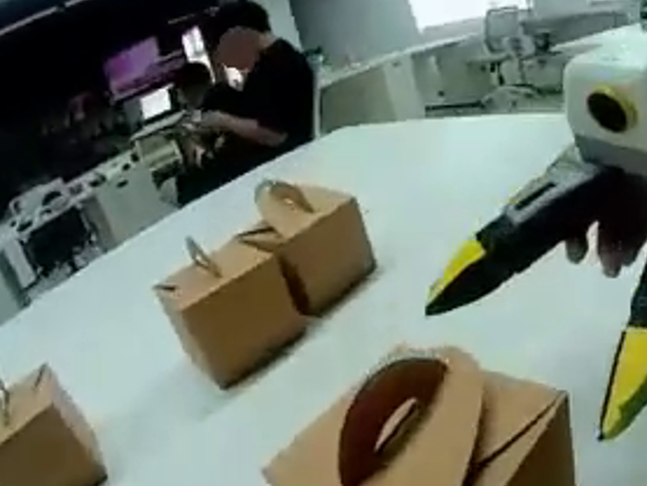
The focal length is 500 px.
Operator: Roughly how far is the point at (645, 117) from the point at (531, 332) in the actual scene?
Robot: About 202 mm.
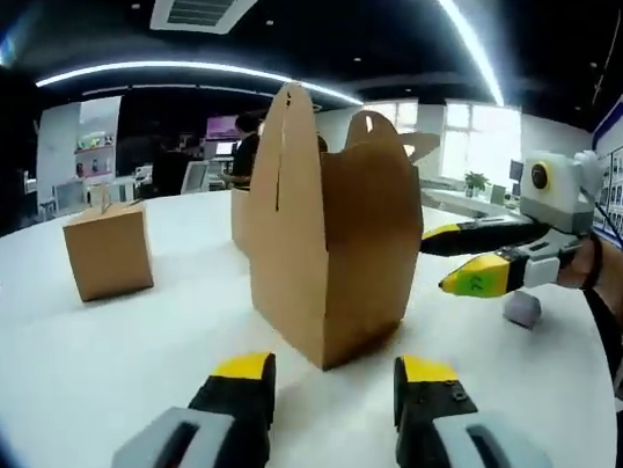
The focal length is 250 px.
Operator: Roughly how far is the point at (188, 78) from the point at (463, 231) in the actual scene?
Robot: About 5279 mm.
